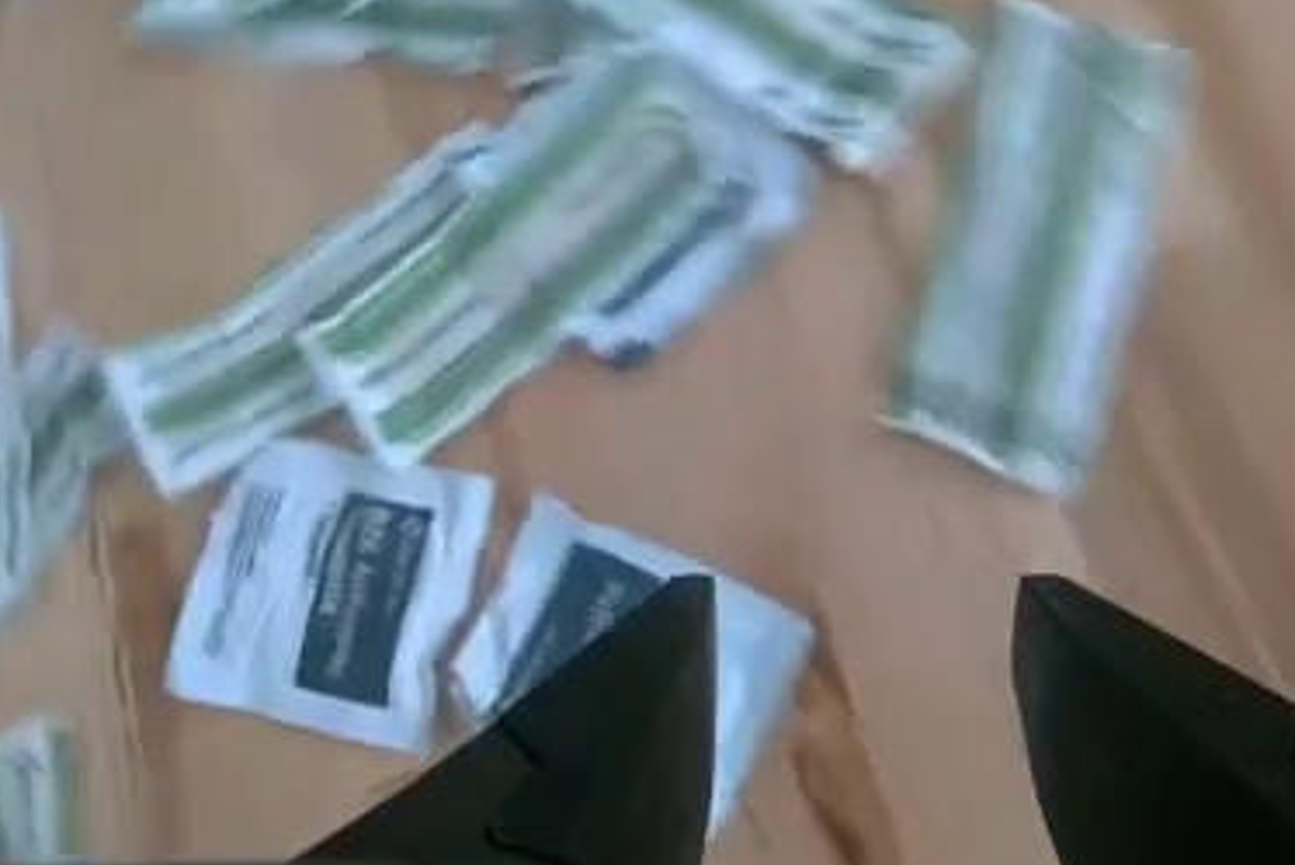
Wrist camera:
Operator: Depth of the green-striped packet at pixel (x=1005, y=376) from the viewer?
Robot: approx. 7.5 inches
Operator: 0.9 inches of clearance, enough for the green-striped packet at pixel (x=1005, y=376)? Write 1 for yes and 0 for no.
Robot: 0
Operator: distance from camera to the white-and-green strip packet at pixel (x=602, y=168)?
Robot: approx. 8.4 inches
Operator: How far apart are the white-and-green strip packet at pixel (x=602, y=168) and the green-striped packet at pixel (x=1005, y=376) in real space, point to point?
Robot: approx. 3.4 inches
